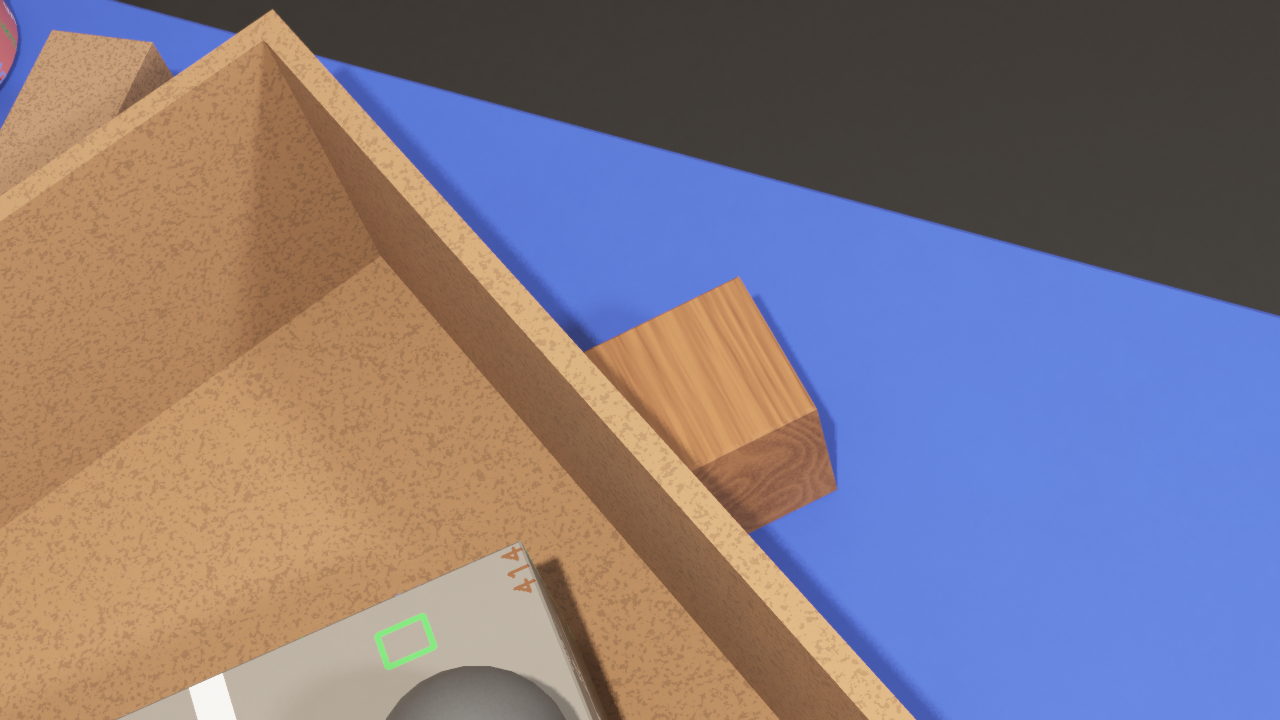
[request] Please compare the block near [724, 403] and the spot at [853, 114] and say which is nearer to the camera.
[reply] the block near [724, 403]
[request] What depth does the camera see the spot at [993, 483] at in inches?
[reply] 25.5 in
[request] The spot at [0, 120] is further than the spot at [710, 505] by how much in inches?
[reply] 10.9 in
[request] Depth check: which is nearer the camera, the spot at [167, 298] or the spot at [665, 113]?
[reply] the spot at [167, 298]
[request] Checking: how far is the spot at [465, 519] from my camera right now in inches?
[reply] 26.5 in
[request] In three-dimensional space, how far apart are the spot at [853, 114] and the block near [724, 403] in inches?
[reply] 37.2 in
